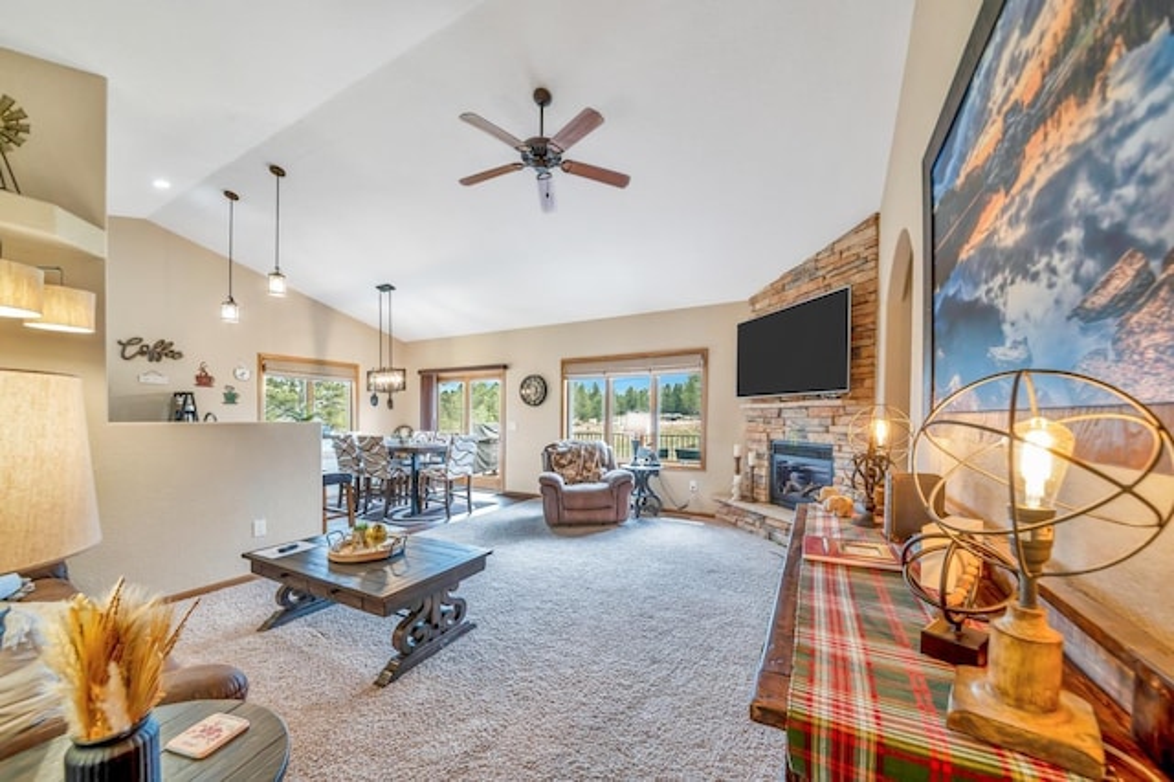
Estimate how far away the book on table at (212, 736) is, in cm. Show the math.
Edges: (164, 750), (249, 722)
True span ≈ 19.7 cm
Span in pixels = sqrt((249 - 164)^2 + (750 - 722)^2) = 89 px
Focal length ≈ 460 px
Distance = focal length * true span / span in pixels = 460 * 19.7 / 89 = 101.8 cm
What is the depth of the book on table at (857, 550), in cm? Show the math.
Edges: (802, 547), (900, 558)
True span ≈ 28.5 cm
Span in pixels = sqrt((900 - 802)^2 + (558 - 547)^2) = 99 px
Distance = focal length * true span / span in pixels = 460 * 28.5 / 99 = 132.4 cm
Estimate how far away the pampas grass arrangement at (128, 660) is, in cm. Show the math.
Edges: (119, 578), (119, 736)
True span ≈ 26.3 cm
Span in pixels = 736 - 578 = 158 px
Distance = focal length * true span / span in pixels = 460 * 26.3 / 158 = 76.6 cm
